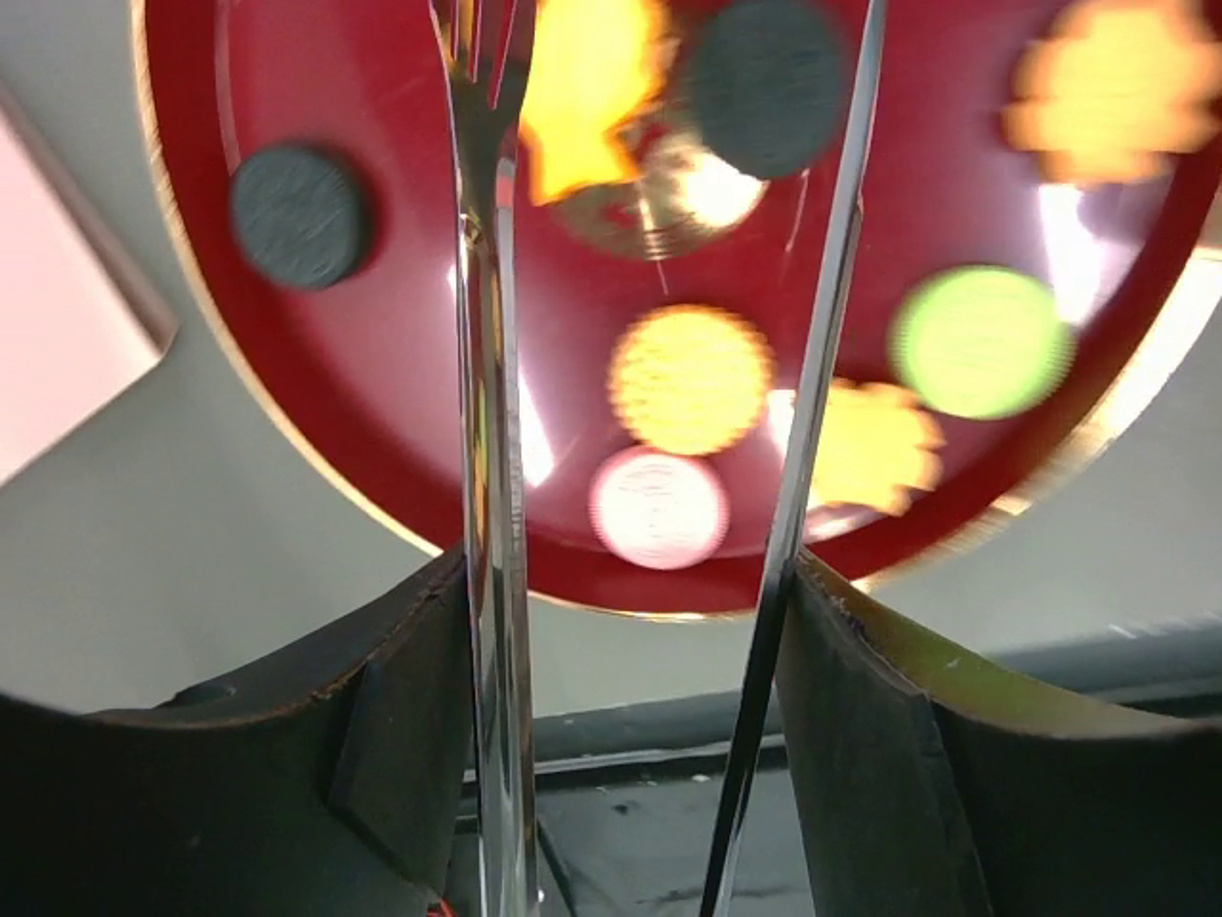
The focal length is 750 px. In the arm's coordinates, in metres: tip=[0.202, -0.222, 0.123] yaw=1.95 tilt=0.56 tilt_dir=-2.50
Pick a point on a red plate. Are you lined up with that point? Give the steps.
Red plate: pixel (354, 362)
Spot straight below the gripper: (678, 424)
Offset right in the image: about -0.117 m
Offset up in the image: about 0.013 m
Image right, in the arm's axes = (cos(yaw), sin(yaw)) = (cos(1.95), sin(1.95)) = (-0.370, 0.929)
Image up, in the arm's axes = (-sin(yaw), cos(yaw)) = (-0.929, -0.370)
Move = offset right * image right + offset up * image up = -0.117 * (-0.370, 0.929) + 0.013 * (-0.929, -0.370) = (0.031, -0.114) m
Goal = tip + move = (0.202, -0.222) + (0.031, -0.114) = (0.233, -0.336) m
Distance to move = sqrt(0.031^2 + (-0.114)^2) = 0.118 m
Lined up (within 0.02 m)? 0.118 >= 0.02, so no
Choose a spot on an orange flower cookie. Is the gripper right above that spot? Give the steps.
Orange flower cookie: pixel (1114, 90)
Spot straight below the gripper: (678, 424)
Offset right in the image: about 0.108 m
Offset up in the image: about 0.092 m
Image right, in the arm's axes = (cos(yaw), sin(yaw)) = (cos(1.95), sin(1.95)) = (-0.370, 0.929)
Image up, in the arm's axes = (-sin(yaw), cos(yaw)) = (-0.929, -0.370)
Move = offset right * image right + offset up * image up = 0.108 * (-0.370, 0.929) + 0.092 * (-0.929, -0.370) = (-0.125, 0.066) m
Goal = tip + move = (0.202, -0.222) + (-0.125, 0.066) = (0.077, -0.156) m
Distance to move = sqrt((-0.125)^2 + 0.066^2) = 0.141 m
Lined up (within 0.02 m)? 0.141 >= 0.02, so no
